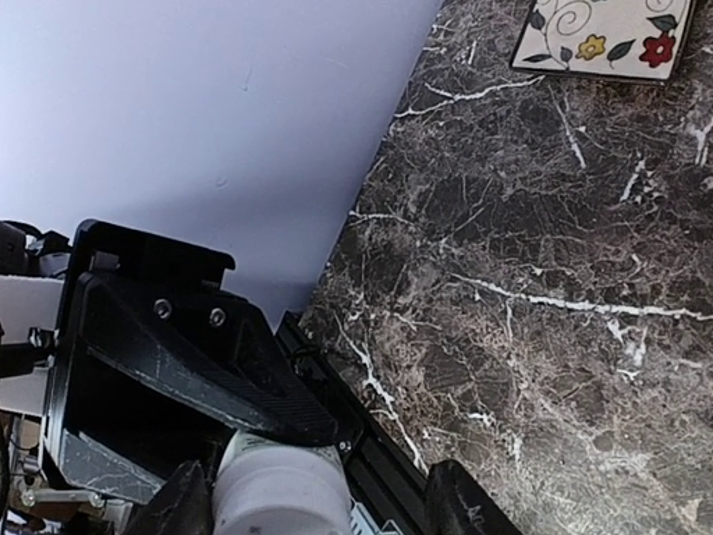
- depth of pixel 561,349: 14 in
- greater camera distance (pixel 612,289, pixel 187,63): pixel 187,63
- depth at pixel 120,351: 5 in
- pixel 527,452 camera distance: 14 in
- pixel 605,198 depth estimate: 14 in
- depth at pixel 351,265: 26 in
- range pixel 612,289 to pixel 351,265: 15 in
